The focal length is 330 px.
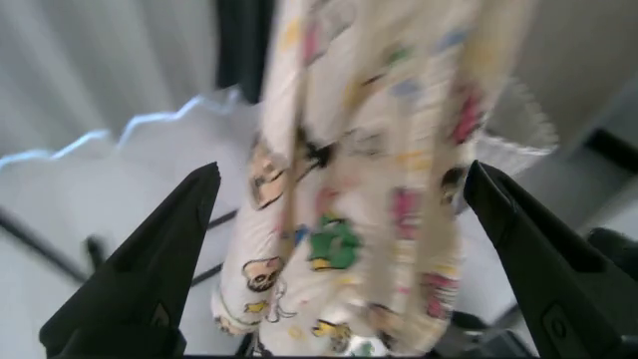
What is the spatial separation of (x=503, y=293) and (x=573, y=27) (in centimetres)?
99.1

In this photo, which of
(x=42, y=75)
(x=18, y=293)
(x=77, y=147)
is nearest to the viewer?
(x=18, y=293)

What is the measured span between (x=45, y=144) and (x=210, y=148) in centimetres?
54.1

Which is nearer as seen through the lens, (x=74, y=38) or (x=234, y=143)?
(x=74, y=38)

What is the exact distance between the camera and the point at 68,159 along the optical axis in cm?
112.4

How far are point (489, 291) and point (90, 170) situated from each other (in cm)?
134.1

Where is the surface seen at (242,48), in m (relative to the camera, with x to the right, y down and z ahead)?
(-0.167, -0.299, 0.724)

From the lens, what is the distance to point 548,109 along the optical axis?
4.285 feet

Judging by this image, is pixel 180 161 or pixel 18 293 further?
pixel 180 161

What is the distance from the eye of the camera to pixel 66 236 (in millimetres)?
951

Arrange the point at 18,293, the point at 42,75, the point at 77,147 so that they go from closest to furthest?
the point at 18,293 < the point at 42,75 < the point at 77,147

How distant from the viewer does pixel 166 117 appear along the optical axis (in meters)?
1.282

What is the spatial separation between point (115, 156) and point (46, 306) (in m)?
0.527

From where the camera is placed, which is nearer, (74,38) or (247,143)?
(74,38)

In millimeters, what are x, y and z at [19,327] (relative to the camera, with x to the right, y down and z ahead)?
(-732, 358, 793)

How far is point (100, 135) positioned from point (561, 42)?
5.712 ft

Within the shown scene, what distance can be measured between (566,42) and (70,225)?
1.809m

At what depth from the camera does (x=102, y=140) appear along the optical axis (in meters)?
1.178

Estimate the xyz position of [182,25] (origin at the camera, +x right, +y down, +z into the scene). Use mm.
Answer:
(-457, -532, 1094)

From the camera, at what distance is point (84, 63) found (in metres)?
0.997

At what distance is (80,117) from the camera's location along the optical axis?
3.647 ft

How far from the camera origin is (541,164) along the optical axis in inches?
51.83

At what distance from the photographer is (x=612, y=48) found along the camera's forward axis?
1104 mm
